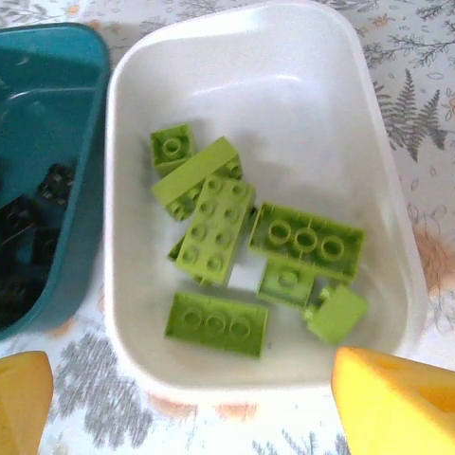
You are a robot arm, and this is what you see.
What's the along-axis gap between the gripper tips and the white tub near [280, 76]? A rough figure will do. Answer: 0.25m
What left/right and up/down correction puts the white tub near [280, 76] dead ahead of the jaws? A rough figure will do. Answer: 0.07m to the right, 0.06m up
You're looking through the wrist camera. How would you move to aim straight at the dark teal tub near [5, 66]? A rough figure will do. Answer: 0.16m to the left, 0.06m up
